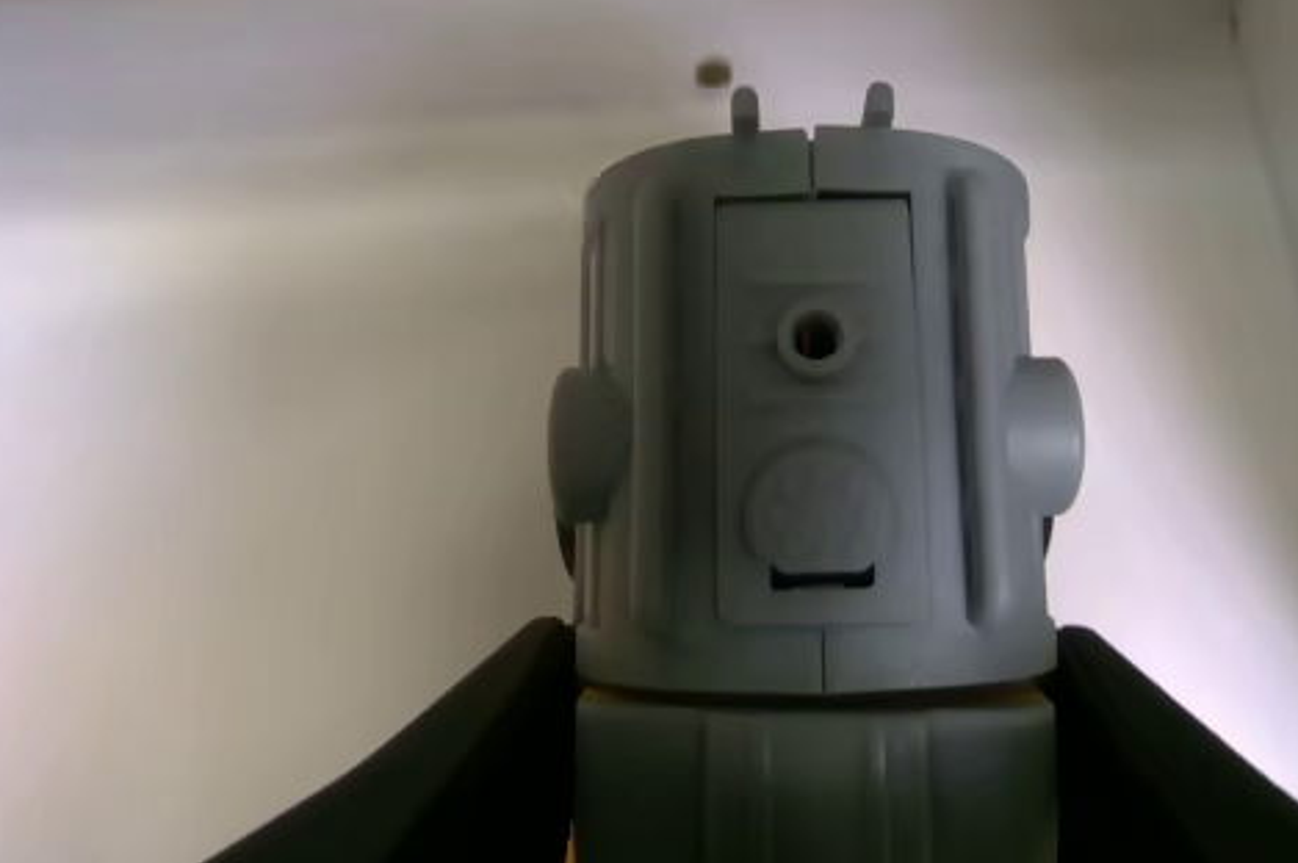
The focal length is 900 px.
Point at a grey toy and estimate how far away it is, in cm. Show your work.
Position in the image: (817, 427)
Edges: (554, 495), (1075, 495)
Size in the image = 1075 − 554 = 521 px
True size ≈ 5.2 cm
Depth = focal length × true size ÷ size in the image = 900 × 5.2 ÷ 521 = 9.0 cm
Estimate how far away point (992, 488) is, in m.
0.084
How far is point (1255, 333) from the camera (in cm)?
15.8
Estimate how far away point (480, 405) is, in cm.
16.0
